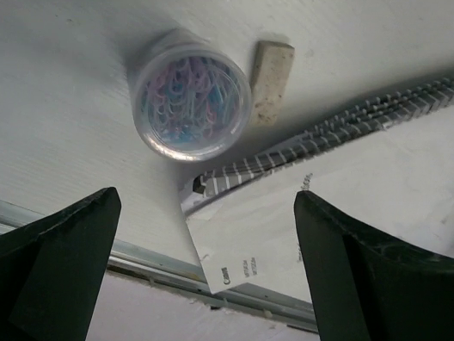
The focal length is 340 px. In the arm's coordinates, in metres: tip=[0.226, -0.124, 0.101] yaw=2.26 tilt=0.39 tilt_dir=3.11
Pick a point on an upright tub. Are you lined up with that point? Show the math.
Upright tub: at (192, 96)
Spot straight below the gripper: (189, 152)
Gap right in the image ≈ 0.004 m
Gap up in the image ≈ 0.028 m
Image right, in the arm's axes = (cos(yaw), sin(yaw)) = (cos(2.26), sin(2.26)) = (-0.636, 0.772)
Image up, in the arm's axes = (-sin(yaw), cos(yaw)) = (-0.772, -0.636)
Move = gap right * image right + gap up * image up = 0.004 * (-0.636, 0.772) + 0.028 * (-0.772, -0.636) = (-0.024, -0.015) m
Goal = tip + move = (0.226, -0.124) + (-0.024, -0.015) = (0.202, -0.139) m
Length of the move = sqrt((-0.024)^2 + (-0.015)^2) = 0.028 m
Lined up (within 0.02 m)? 0.028 >= 0.02, so no
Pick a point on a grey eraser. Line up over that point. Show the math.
Grey eraser: at (273, 80)
Spot straight below the gripper: (189, 152)
Gap right in the image ≈ 0.061 m
Gap up in the image ≈ 0.019 m
Image right, in the arm's axes = (cos(yaw), sin(yaw)) = (cos(2.26), sin(2.26)) = (-0.636, 0.772)
Image up, in the arm's axes = (-sin(yaw), cos(yaw)) = (-0.772, -0.636)
Move = gap right * image right + gap up * image up = 0.061 * (-0.636, 0.772) + 0.019 * (-0.772, -0.636) = (-0.053, 0.035) m
Goal = tip + move = (0.226, -0.124) + (-0.053, 0.035) = (0.173, -0.089) m
Length of the move = sqrt((-0.053)^2 + 0.035^2) = 0.064 m
Lined up already (within 0.02 m)? 0.064 >= 0.02, so no
